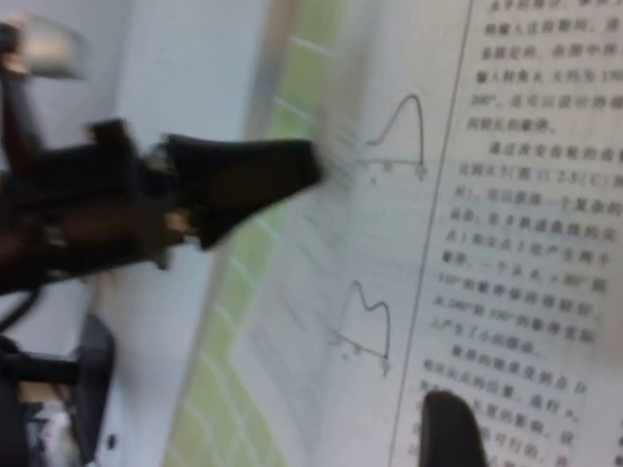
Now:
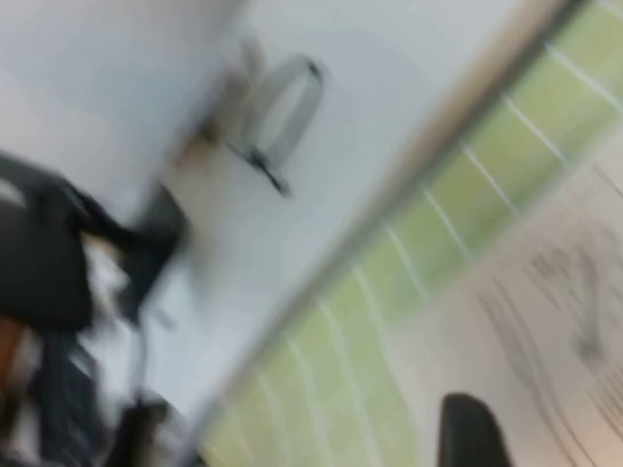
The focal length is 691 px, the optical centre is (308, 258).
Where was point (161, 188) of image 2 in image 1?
[89, 317]
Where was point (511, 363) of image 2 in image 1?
[295, 314]
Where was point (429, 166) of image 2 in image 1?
hidden
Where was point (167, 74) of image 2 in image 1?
hidden
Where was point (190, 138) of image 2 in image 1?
hidden
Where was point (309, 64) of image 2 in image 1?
hidden
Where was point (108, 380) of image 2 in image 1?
out of view
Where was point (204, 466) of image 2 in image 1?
out of view
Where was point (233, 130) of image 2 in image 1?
hidden
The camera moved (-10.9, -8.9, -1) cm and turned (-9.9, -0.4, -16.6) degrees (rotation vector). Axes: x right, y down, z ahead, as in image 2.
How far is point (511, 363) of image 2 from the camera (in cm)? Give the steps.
Match in image 1: (295, 314)
Lens distortion: small
With the camera's turn undone = (295, 314) rotated by (9.9, 0.4, 16.6) degrees = (302, 191)
Disparity in x = 302 - 511 = -209 px
Pixels from centre = 302 - 308 = -6 px
Depth = (focal length · move right - pixels from centre · move ahead) / disparity = (691 · (-10.9) - (-6) · (-1)) / (-209) = (-7531.9 - 6) / (-209) = -7537.9 / (-209) = 36.1 cm
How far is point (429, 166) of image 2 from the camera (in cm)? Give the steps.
Match in image 1: hidden, so can't triangulate
Depth ≈ 57.7 cm
